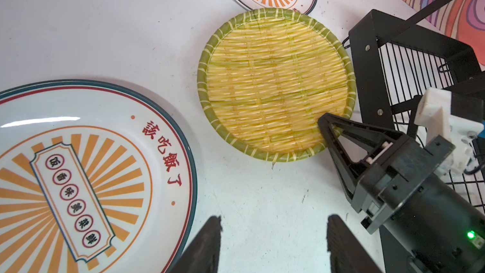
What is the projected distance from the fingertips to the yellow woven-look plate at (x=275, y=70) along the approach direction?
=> Approximately 18.9 cm.
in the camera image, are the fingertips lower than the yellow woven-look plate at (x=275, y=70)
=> Yes.
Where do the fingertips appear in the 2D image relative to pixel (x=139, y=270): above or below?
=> The fingertips appear above pixel (x=139, y=270) in the 2D image.
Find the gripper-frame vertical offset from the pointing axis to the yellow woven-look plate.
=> That's 0.7 cm up, gripper frame.
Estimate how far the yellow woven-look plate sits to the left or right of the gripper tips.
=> It comes to 0.5 cm right.
